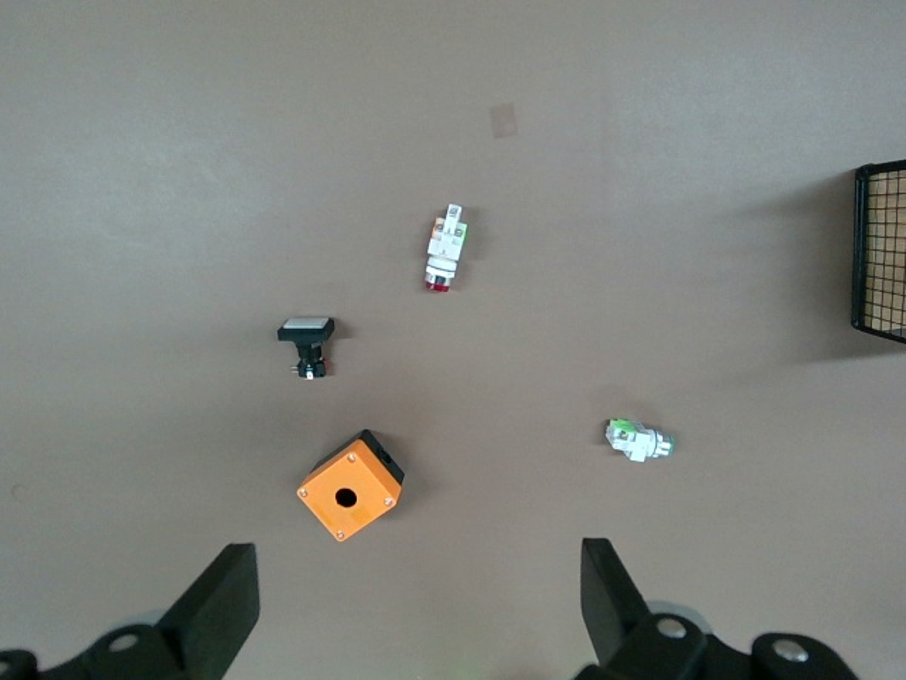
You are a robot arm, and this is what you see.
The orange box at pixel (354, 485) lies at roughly 21 inches from the camera.
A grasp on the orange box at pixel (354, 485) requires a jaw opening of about 4 inches.
